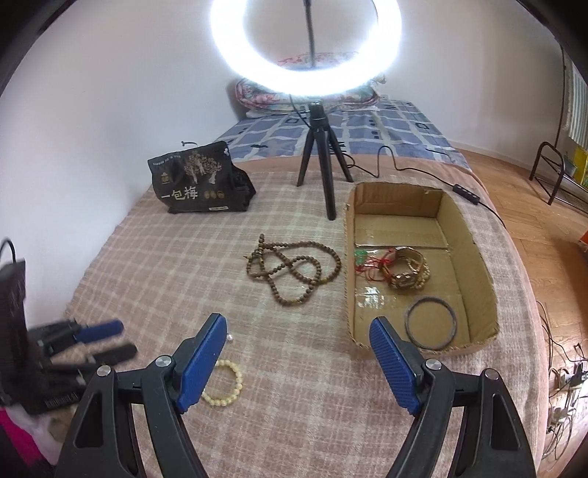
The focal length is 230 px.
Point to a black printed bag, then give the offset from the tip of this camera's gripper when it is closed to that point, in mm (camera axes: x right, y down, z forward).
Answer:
[198,183], offset (-204, -187, 296)

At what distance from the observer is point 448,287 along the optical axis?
10.08 inches

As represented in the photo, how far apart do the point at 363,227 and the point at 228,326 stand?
0.255m

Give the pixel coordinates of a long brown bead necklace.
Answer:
(294, 268)

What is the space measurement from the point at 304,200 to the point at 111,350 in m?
0.400

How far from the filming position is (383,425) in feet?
0.564

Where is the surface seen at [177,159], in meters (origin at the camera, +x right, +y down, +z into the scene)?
(-0.244, -0.199, 0.392)

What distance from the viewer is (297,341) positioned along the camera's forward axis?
255mm

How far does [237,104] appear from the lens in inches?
40.83

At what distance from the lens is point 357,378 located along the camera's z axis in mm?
214

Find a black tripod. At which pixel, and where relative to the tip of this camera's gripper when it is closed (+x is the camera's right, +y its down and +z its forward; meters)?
[321, 165], offset (0.043, -0.191, 0.236)

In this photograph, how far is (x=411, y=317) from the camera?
242 mm

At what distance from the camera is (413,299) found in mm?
257

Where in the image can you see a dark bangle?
(431, 327)

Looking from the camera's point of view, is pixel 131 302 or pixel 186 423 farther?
pixel 131 302

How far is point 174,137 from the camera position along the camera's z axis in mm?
684

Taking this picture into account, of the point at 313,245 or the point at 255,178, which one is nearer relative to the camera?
the point at 313,245

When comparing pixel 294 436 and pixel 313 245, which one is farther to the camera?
pixel 313 245

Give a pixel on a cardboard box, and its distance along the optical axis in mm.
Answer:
(477,257), 218 mm

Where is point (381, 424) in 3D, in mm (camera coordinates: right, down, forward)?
(89, 175, 173)

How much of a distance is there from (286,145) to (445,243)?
57.5 centimetres

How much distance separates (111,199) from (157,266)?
1.125 feet
